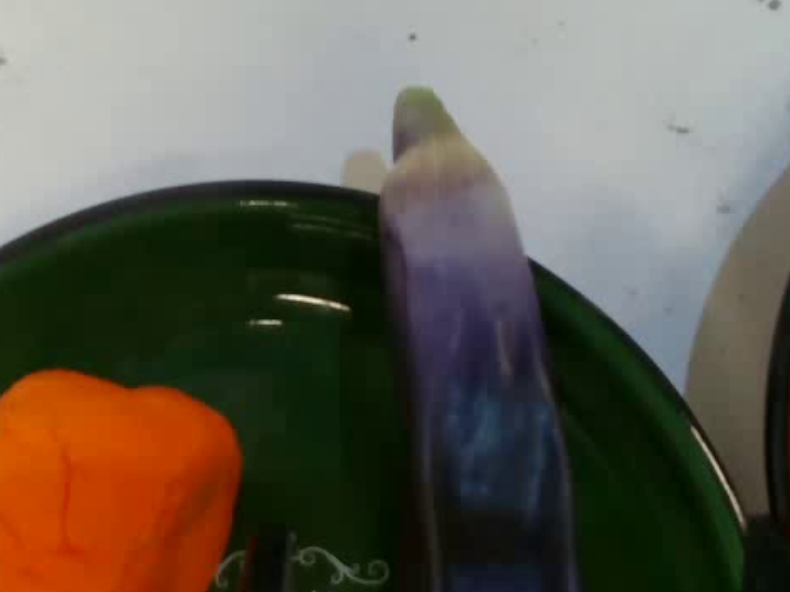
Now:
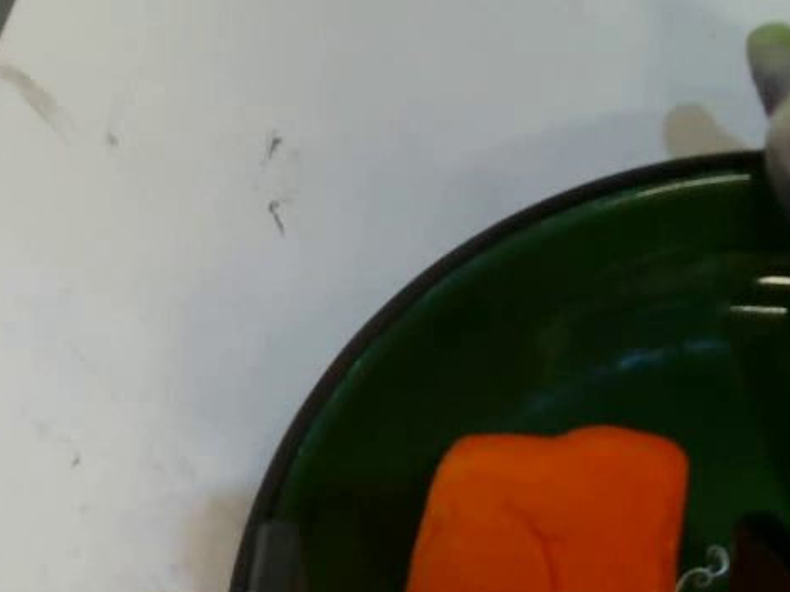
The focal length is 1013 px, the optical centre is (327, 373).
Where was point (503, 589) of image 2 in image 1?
[20, 503]
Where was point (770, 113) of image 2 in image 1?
[394, 162]
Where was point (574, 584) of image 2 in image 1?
[81, 512]
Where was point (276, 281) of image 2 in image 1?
out of view
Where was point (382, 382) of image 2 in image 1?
[6, 304]
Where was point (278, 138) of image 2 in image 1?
[3, 59]
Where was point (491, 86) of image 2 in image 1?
[214, 78]
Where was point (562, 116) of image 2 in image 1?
[266, 125]
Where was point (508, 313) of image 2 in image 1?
[147, 277]
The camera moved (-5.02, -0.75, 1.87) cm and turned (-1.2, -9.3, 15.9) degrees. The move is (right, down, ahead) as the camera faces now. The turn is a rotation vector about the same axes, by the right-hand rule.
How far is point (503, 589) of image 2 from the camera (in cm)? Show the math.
In image 1: (20, 503)
Lens distortion: small
Without the rotation = (20, 503) rotated by (1.2, 9.3, -15.9) degrees = (233, 532)
Disparity in x = 233 - 503 = -270 px
Pixels from centre = 233 - 327 = -94 px
Depth = (focal length * move right - pixels from centre * move ahead) / disparity = (1013 * (-5.02) - (-94) * 1.87) / (-270) = (-5085.26 - (-175.78)) / (-270) = -4909.48 / (-270) = 18.2 cm
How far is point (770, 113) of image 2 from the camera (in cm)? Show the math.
In image 1: (394, 162)
Lens distortion: small
Without the rotation = (394, 162) rotated by (1.2, 9.3, -15.9) degrees = (495, 102)
Disparity in x = 495 - 770 = -275 px
Pixels from centre = 495 - 327 = 168 px
Depth = (focal length * move right - pixels from centre * move ahead) / disparity = (1013 * (-5.02) - 168 * 1.87) / (-275) = (-5085.26 - 314.16) / (-275) = -5399.42 / (-275) = 19.6 cm
